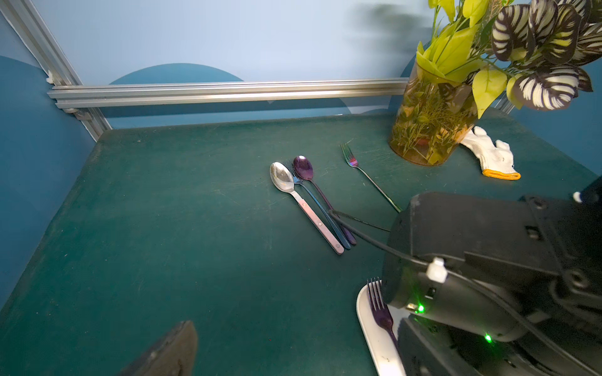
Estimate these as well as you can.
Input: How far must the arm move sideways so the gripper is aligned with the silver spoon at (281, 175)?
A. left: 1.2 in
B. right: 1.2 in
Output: A. left: 1.2 in
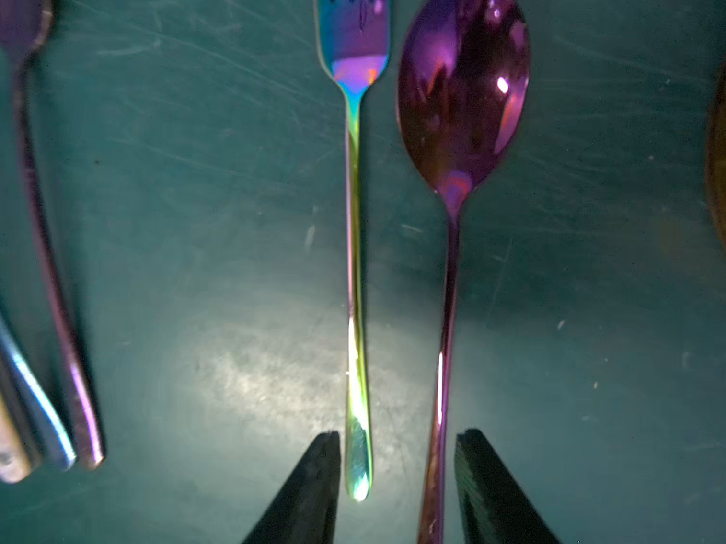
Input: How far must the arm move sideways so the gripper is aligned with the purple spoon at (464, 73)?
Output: right: 0.7 in
